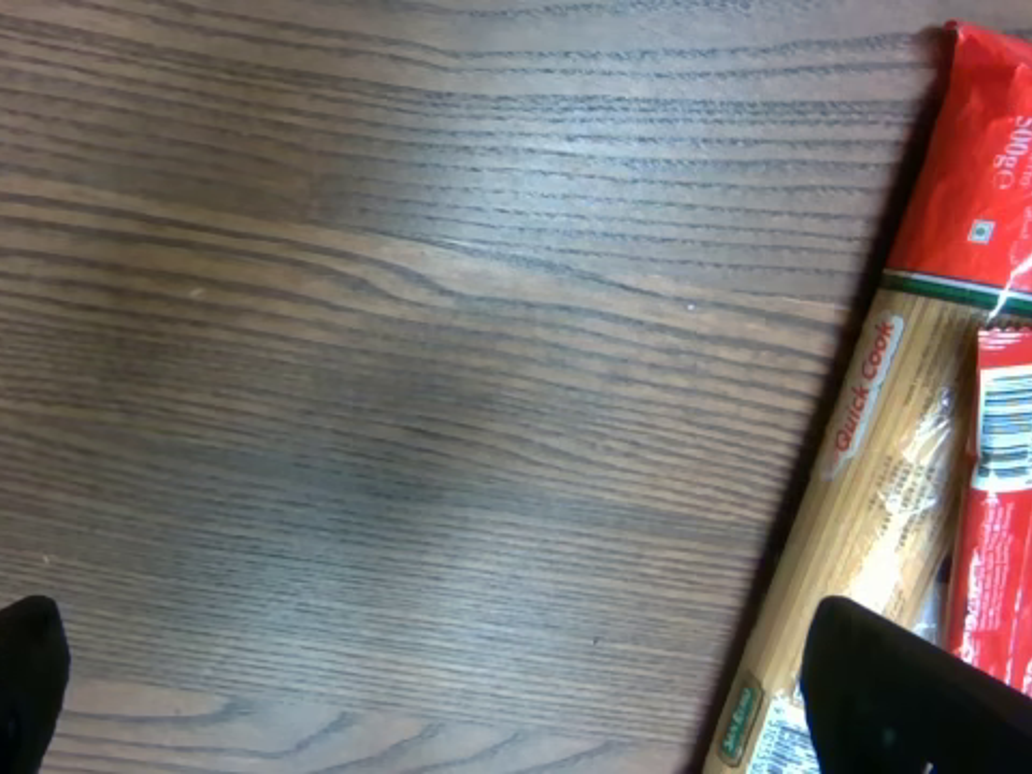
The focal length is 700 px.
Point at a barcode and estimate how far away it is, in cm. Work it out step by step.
Pixel: (1011, 418)
Opposite edges: (1006, 490), (1016, 366)
Apparent size = √((1016 − 1006)² + (490 − 366)²) = 124 px
Real size ≈ 3.3 cm
Distance = focal length × real size ÷ apparent size = 700 × 3.3 ÷ 124 = 18.6 cm
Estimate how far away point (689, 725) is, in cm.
24.8
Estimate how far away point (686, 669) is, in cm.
24.2
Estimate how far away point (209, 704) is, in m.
0.241
